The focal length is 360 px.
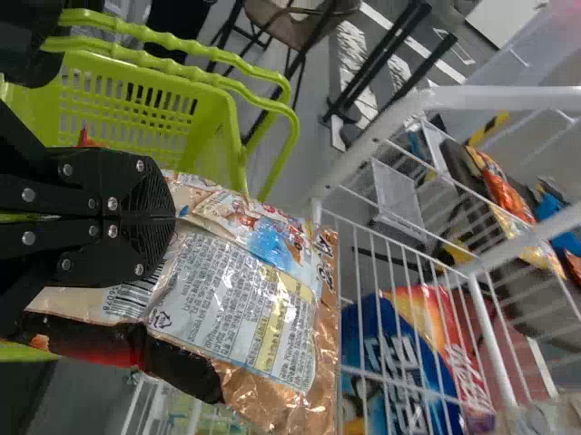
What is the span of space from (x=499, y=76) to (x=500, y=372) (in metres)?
2.08

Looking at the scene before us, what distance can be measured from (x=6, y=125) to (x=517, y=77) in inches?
90.44

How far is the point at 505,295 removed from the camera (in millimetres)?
922

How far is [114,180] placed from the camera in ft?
0.41

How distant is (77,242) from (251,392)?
0.10 m

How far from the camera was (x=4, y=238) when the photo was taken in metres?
0.08

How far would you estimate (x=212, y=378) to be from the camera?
15.5 cm

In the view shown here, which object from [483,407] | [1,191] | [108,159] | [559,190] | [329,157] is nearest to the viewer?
[1,191]

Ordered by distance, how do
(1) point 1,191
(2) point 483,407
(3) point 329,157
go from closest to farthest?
(1) point 1,191
(2) point 483,407
(3) point 329,157

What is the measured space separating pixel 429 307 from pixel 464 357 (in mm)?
63

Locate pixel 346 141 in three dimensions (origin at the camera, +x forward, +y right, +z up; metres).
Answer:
(2.351, 0.340, 0.485)

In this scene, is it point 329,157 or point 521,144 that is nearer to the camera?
point 521,144

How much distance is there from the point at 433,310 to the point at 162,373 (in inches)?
13.53

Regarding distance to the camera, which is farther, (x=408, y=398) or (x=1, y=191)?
(x=408, y=398)

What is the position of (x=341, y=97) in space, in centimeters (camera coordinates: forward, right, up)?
(241.1, 31.9, 80.0)

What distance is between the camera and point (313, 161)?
6.830 ft

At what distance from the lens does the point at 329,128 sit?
2.37 metres

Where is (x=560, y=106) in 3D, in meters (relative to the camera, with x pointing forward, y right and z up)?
(0.287, 0.216, 0.089)

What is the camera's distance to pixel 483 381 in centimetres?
37.9

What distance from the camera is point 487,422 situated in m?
0.29

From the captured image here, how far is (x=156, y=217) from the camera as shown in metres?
0.15

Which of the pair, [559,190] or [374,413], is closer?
[374,413]
